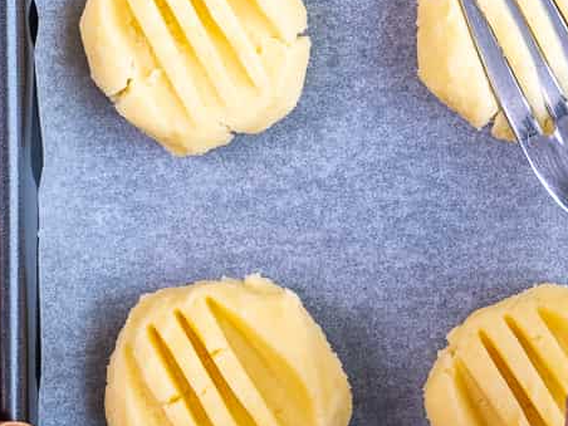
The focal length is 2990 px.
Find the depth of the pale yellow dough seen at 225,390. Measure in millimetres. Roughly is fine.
515
